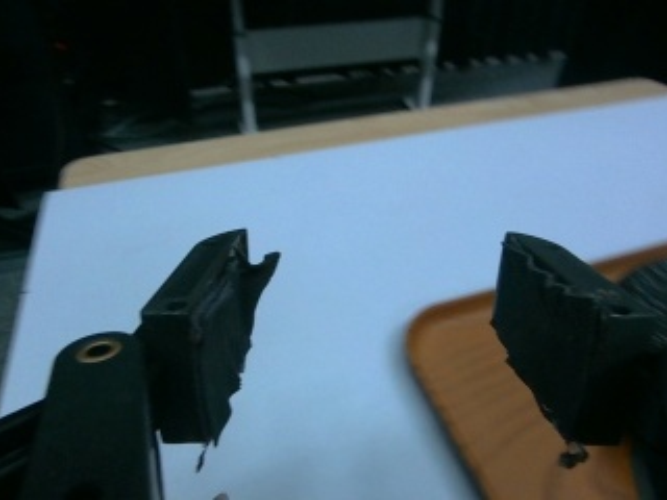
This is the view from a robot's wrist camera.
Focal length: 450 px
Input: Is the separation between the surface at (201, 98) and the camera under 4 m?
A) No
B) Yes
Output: B
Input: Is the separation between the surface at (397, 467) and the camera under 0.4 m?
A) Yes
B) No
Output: A
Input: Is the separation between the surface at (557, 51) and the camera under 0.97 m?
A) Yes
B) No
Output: B
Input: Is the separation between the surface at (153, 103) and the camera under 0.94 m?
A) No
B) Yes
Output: A
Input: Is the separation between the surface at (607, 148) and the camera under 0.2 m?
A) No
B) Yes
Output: A
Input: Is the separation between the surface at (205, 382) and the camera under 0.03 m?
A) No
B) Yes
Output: A
